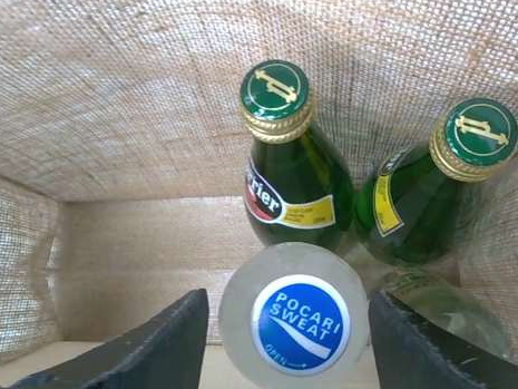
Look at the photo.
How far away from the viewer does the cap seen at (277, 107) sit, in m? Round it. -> 0.15 m
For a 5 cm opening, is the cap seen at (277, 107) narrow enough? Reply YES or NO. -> YES
